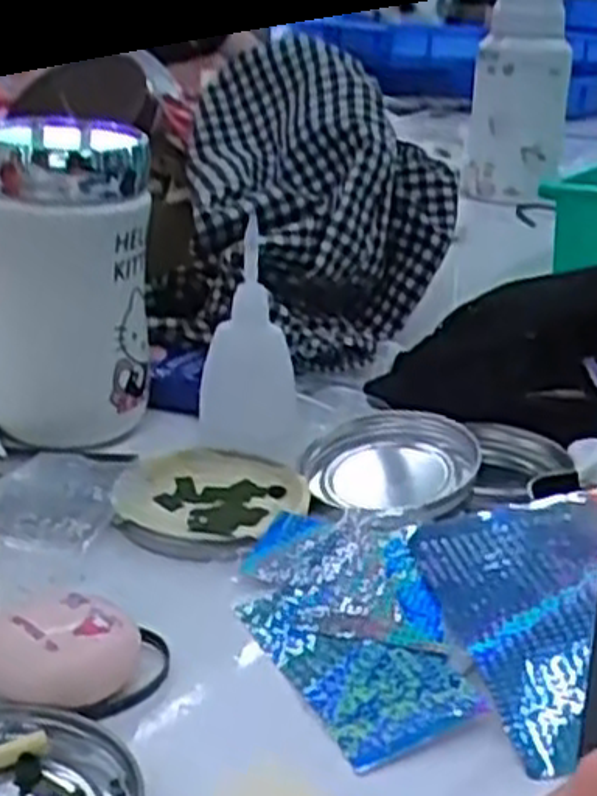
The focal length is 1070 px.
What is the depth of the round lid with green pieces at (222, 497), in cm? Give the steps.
Edges: (116, 481), (307, 511)
Real size ≈ 8.1 cm
Size in pixels = √((307 - 116)² + (511 - 481)²) = 193 px
Distance = focal length × real size / size in pixels = 1070 × 8.1 / 193 = 44.9 cm
